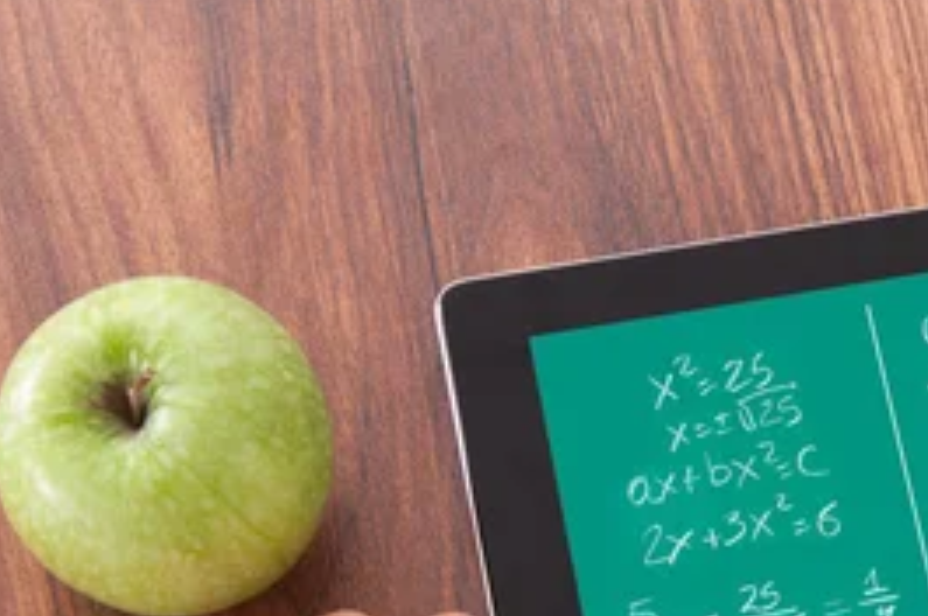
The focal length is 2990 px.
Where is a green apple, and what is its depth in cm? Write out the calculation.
Location: (162, 446)
Opposite edges: (40, 327), (288, 568)
Span in pixels = √((288 - 40)² + (568 - 327)²) = 346 px
Physical span ≈ 7.7 cm
Distance from the camera = focal length · physical span / span in pixels = 2990 · 7.7 / 346 = 66.5 cm
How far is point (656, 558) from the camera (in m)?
0.703
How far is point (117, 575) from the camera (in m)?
0.666
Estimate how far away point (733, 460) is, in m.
0.710
